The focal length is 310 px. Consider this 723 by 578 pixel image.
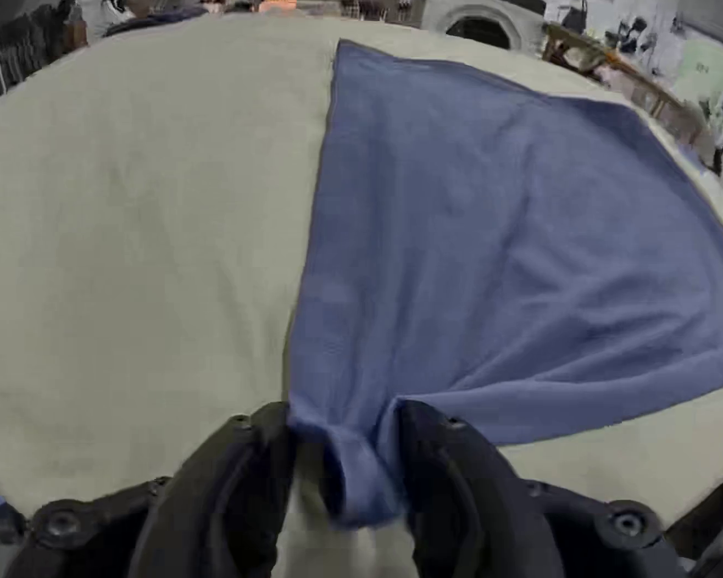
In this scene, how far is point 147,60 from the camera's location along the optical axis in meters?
0.319

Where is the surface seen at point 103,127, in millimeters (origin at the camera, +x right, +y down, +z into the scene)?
(-244, -150, 200)

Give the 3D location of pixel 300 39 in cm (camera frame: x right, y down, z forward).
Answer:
(-9.7, -41.9, 40.9)

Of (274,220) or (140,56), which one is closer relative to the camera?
(274,220)

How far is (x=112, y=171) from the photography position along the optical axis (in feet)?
0.561

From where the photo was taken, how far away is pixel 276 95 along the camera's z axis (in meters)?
0.252

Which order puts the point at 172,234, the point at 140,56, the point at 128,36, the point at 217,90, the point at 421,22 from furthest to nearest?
the point at 421,22 → the point at 128,36 → the point at 140,56 → the point at 217,90 → the point at 172,234

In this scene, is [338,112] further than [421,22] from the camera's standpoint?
No

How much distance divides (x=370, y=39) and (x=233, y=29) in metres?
0.284

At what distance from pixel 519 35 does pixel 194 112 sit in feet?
5.434

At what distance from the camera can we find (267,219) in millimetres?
166

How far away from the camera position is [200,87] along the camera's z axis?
255 millimetres

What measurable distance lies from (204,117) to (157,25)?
2.538 ft

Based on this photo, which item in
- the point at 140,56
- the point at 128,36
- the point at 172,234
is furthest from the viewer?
the point at 128,36

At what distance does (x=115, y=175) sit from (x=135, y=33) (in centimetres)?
76.3

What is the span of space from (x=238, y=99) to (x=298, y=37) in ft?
1.035

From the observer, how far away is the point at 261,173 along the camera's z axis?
0.601ft

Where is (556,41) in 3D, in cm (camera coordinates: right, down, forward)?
(105.7, -126.3, 108.5)

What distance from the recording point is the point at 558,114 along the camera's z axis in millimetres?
335

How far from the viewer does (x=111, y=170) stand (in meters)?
0.171

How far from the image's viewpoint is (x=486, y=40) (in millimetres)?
1144

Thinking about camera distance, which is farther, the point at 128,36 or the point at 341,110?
the point at 128,36

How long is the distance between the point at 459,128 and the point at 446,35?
0.770m
